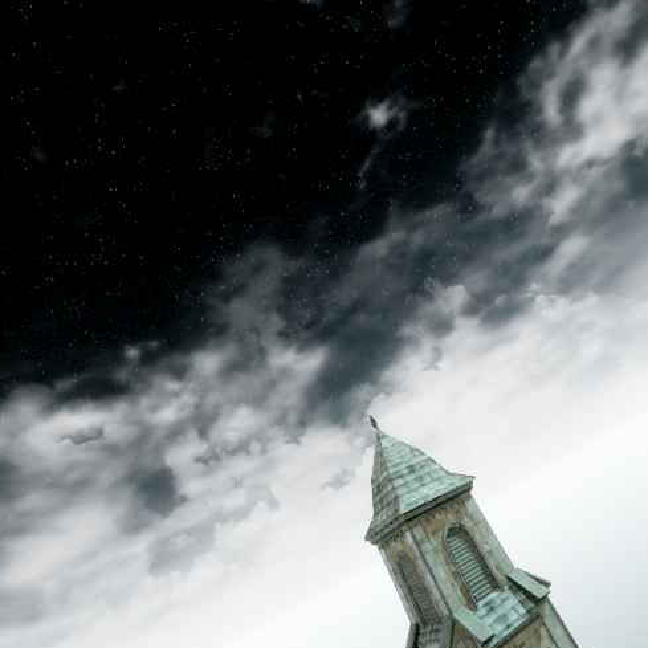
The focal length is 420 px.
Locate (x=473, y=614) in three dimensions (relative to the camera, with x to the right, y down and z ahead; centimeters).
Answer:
(763, 1570, 2202)

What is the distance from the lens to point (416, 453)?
28036mm

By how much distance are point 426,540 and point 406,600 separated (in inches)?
191

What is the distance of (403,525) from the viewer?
24.4 m

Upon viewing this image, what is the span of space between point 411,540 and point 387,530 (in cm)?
203

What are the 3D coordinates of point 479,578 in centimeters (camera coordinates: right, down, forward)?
(841, 1479, 2336)

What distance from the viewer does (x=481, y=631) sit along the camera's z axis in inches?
814

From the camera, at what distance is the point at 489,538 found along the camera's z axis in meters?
24.8

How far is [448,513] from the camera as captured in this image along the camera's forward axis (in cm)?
2512

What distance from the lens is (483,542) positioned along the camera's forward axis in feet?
80.6

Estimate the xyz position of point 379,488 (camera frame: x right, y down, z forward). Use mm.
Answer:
(3658, 11887, 27795)

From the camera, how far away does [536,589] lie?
22.6 metres

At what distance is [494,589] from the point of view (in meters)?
23.2

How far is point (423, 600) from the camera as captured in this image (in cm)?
2416

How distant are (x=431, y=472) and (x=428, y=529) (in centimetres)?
358

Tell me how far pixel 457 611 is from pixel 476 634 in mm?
1436
